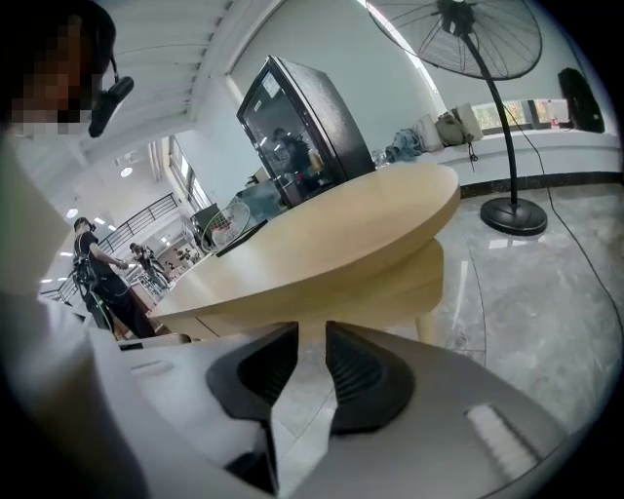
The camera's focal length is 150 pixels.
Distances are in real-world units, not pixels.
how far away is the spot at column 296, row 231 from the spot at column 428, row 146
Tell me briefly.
approx 47.2 in

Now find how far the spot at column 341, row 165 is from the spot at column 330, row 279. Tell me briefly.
Straight line: 21.9 in.

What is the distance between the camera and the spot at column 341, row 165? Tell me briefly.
About 20.2 in.

